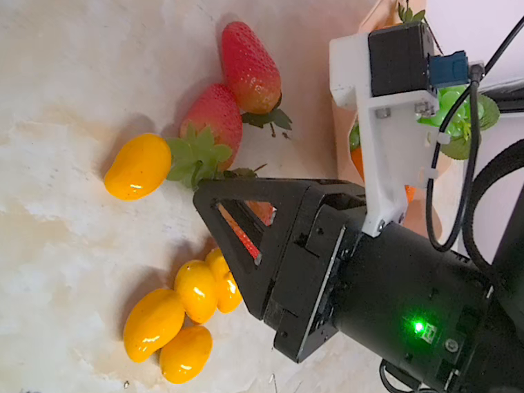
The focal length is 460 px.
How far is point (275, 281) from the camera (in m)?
0.202
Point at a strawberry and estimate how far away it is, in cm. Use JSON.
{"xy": [251, 74], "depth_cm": 30.3}
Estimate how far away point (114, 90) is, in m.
0.247
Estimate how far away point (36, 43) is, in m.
0.212
